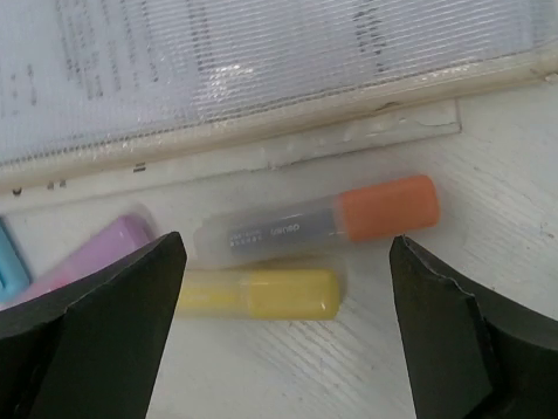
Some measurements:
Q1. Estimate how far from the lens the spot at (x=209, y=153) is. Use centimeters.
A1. 23.3 cm

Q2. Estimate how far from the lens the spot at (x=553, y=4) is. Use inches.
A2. 7.5 in

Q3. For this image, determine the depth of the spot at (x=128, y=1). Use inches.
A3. 9.0 in

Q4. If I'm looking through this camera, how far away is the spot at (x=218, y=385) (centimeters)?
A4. 24.5 cm

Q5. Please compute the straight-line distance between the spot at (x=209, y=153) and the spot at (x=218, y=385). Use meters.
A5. 0.121 m

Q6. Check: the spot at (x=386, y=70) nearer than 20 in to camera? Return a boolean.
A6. true

